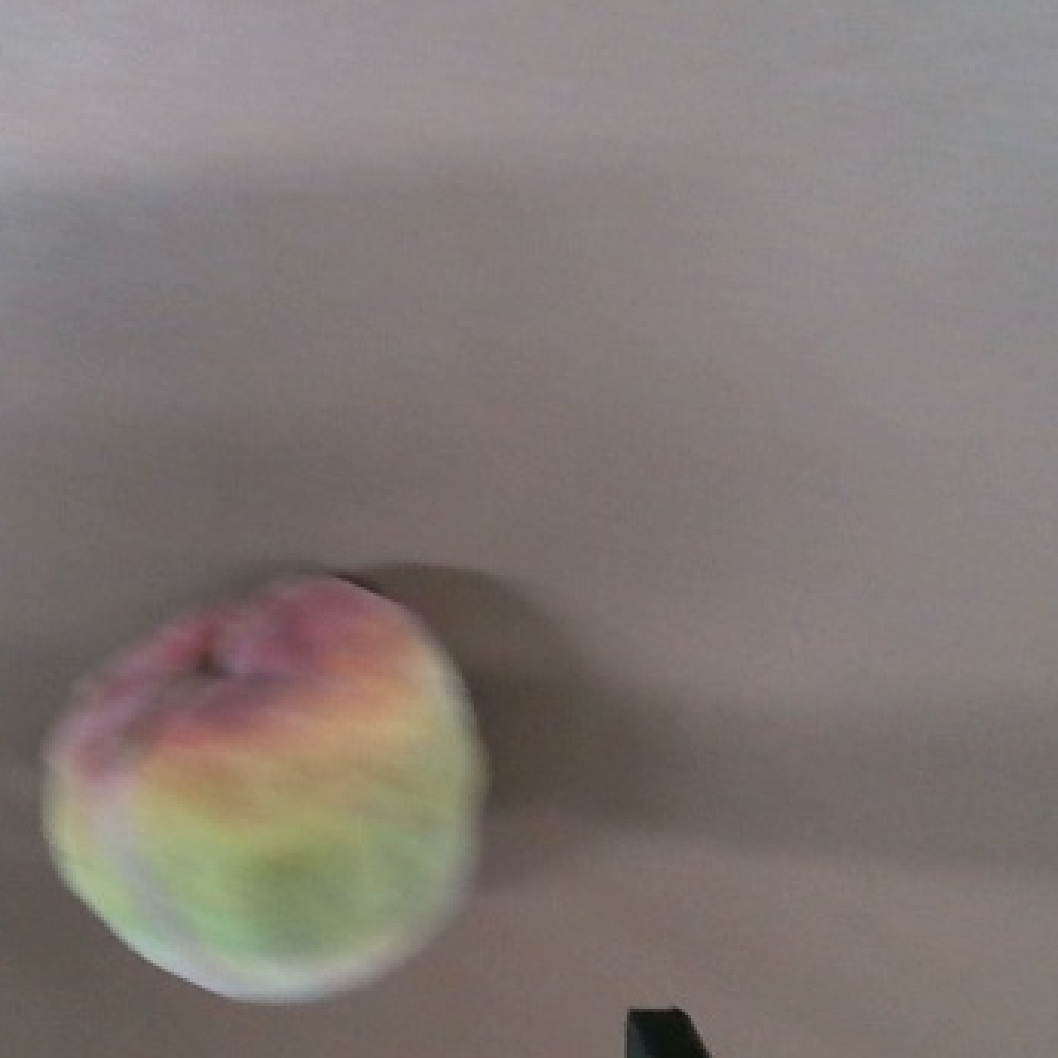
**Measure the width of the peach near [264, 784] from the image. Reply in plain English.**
About 7.9cm across.

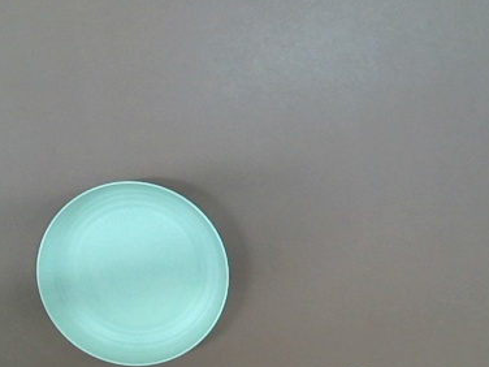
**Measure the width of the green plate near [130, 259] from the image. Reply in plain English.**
About 22.2cm across.

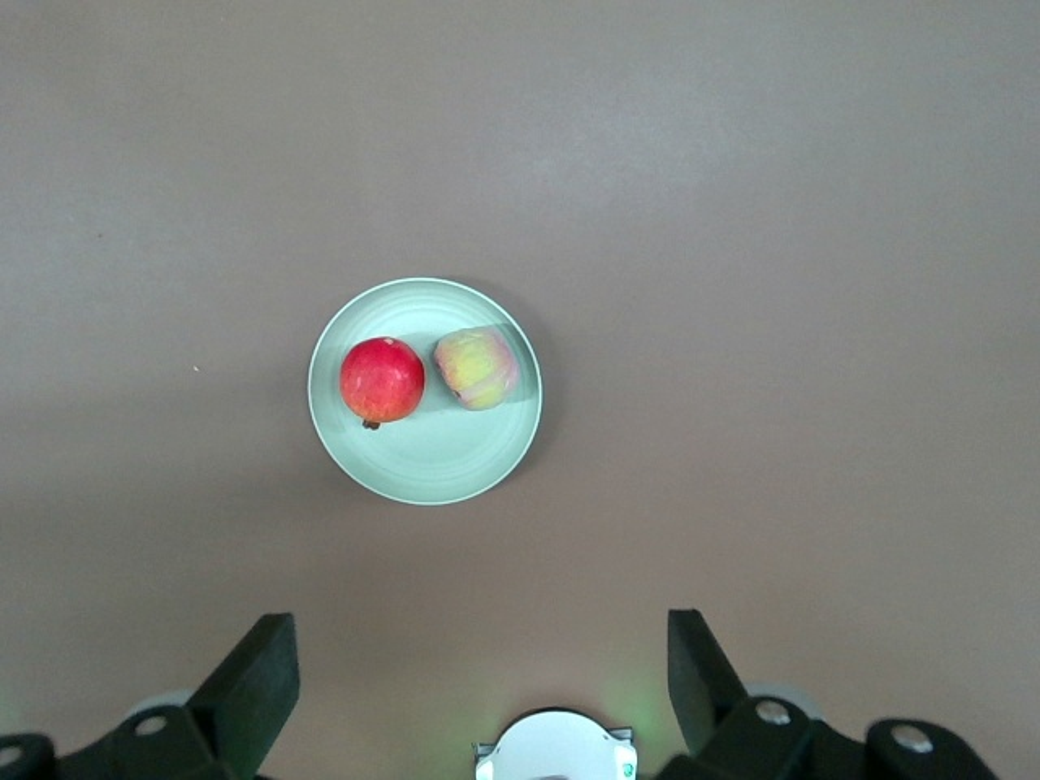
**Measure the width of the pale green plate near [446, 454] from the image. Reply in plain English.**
About 22.3cm across.

